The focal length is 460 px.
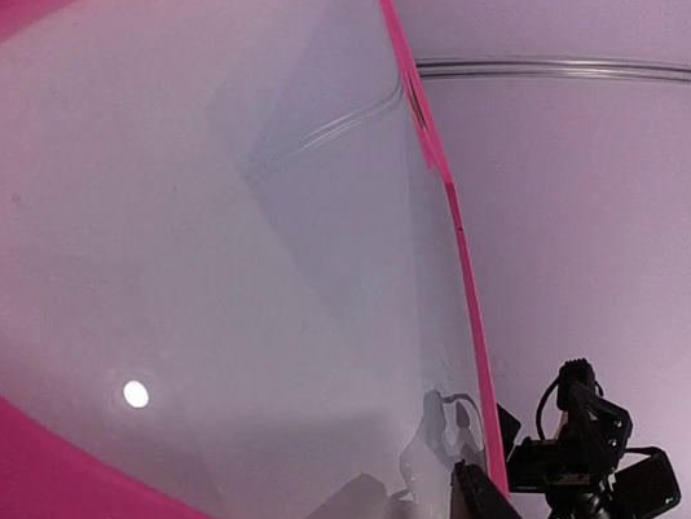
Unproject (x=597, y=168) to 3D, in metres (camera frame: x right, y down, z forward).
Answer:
(0.436, -0.158, 0.702)

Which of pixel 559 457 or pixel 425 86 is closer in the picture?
pixel 559 457

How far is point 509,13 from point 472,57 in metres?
0.143

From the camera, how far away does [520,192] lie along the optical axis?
72.7cm

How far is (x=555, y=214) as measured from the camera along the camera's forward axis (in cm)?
70.8

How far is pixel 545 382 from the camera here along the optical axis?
26.43 inches

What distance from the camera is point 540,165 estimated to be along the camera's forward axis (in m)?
0.726

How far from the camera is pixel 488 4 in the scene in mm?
602

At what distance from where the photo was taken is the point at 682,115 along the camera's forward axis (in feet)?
2.215

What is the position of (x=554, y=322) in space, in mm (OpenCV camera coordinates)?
(337, 104, 683)

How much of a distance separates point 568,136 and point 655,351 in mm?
404

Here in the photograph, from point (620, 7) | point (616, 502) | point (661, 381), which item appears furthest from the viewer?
point (661, 381)

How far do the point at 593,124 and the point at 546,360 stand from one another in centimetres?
42.6

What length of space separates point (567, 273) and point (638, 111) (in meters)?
0.349

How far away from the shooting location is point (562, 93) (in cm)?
73.5

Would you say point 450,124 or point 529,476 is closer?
point 529,476

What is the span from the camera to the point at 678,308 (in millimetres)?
633

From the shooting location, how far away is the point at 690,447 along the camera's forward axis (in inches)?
23.09

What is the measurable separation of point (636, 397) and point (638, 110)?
1.706 ft

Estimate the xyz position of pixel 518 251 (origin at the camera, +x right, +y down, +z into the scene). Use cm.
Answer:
(28.3, -1.3, 71.3)

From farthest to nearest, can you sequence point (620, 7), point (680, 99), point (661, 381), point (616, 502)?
point (680, 99) → point (661, 381) → point (620, 7) → point (616, 502)

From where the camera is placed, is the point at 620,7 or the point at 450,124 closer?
the point at 620,7

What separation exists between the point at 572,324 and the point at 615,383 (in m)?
0.129
